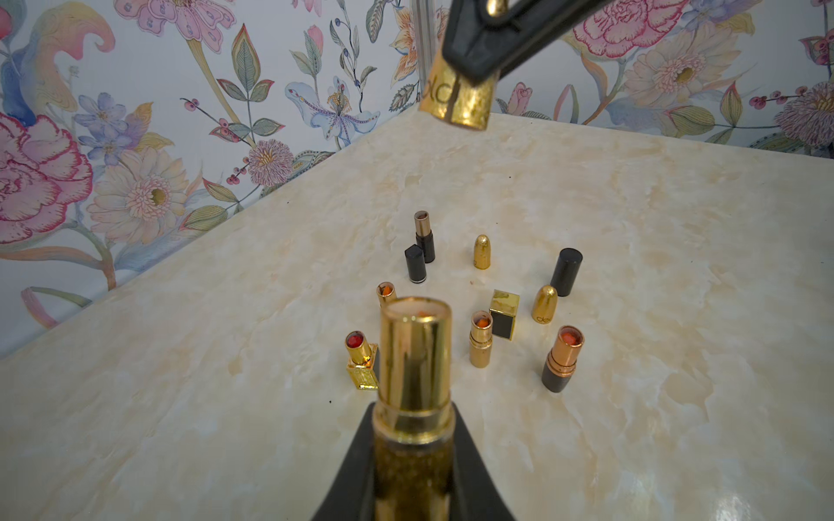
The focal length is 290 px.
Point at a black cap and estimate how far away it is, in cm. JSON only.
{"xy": [415, 261], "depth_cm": 32.8}
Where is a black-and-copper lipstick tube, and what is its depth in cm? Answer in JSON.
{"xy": [560, 364], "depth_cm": 21.7}
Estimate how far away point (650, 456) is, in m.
0.207
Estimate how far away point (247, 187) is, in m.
0.541
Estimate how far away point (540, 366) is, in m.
0.260
